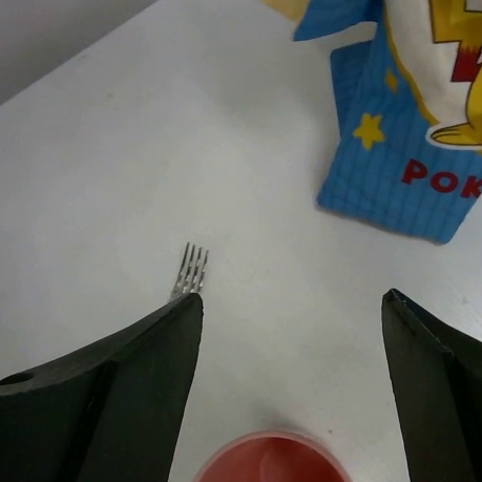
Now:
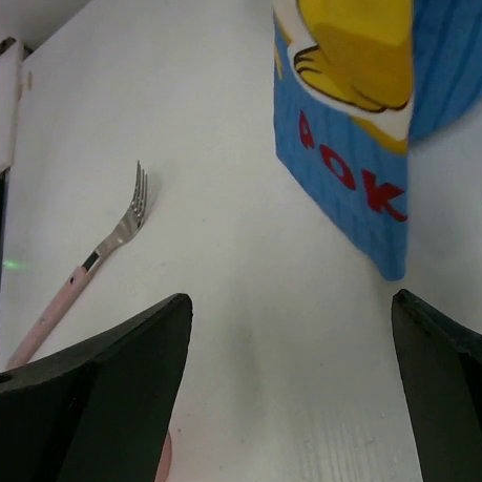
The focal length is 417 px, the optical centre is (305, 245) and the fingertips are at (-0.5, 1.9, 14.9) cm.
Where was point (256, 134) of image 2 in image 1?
[285, 202]
